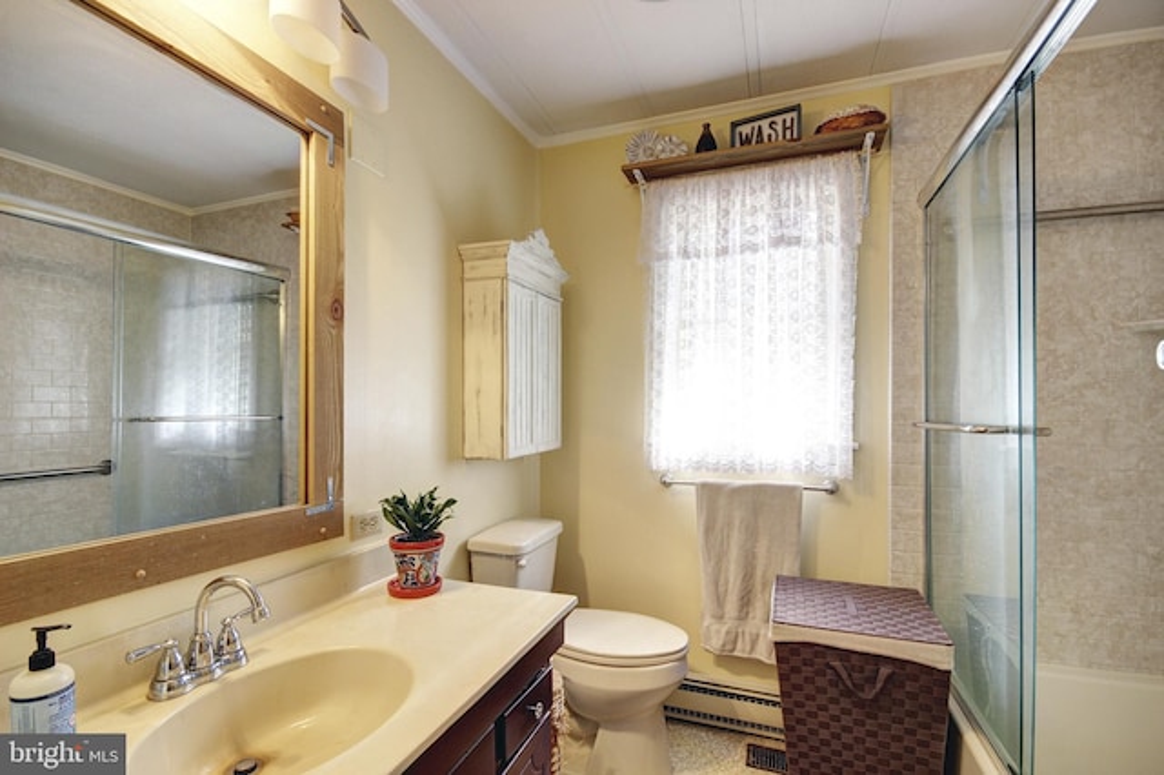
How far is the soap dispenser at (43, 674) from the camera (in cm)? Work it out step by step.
Edge pixels: (42, 625), (42, 733)
Physical size ≈ 13.3 cm
Size in pixels = 733 - 625 = 108 px
Focal length ≈ 530 px
Depth = focal length · physical size / size in pixels = 530 · 13.3 / 108 = 65.3 cm
